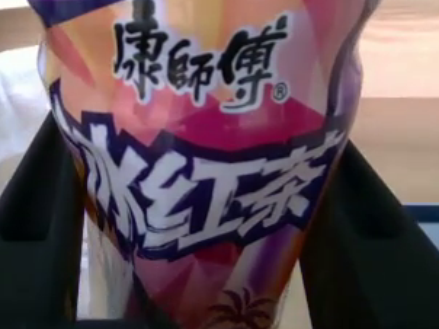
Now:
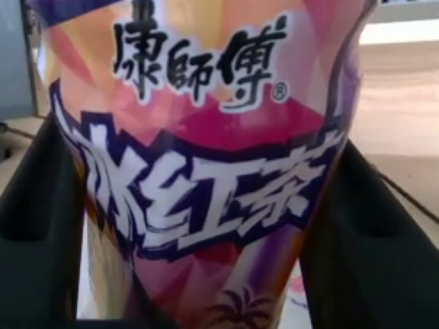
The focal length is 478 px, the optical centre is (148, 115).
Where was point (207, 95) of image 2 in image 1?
moved
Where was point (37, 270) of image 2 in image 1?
on the gripper
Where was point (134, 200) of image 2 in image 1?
on the gripper
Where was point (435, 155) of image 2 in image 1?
hidden
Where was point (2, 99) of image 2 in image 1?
out of view
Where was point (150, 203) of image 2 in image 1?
on the gripper
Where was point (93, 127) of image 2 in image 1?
on the gripper
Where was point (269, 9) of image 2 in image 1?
on the gripper
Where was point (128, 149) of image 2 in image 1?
on the gripper
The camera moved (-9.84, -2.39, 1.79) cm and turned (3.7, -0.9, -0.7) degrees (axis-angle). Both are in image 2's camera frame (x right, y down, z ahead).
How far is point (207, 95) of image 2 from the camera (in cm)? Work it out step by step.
Same point in image 1: it moved, so can't triangulate
Depth ~ 6.5 cm
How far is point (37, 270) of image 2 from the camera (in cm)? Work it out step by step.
Same point in image 1: it moves with the camera, so can't triangulate
Depth ~ 7.4 cm
